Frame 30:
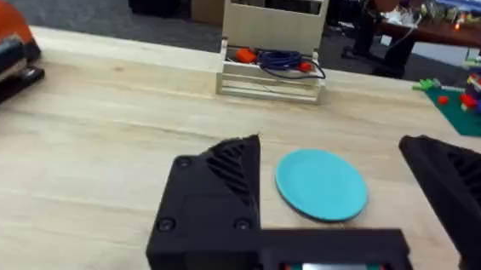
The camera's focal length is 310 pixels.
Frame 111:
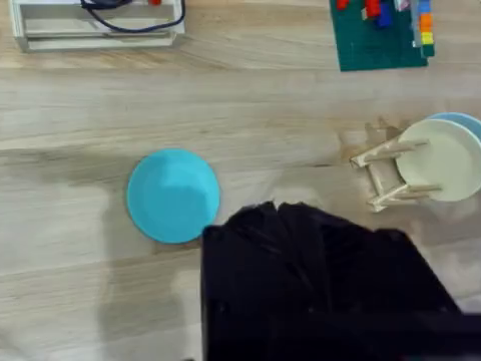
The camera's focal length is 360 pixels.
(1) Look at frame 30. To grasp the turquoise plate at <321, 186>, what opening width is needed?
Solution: 11.6 cm.
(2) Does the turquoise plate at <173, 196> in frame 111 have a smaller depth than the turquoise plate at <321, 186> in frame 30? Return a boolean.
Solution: False
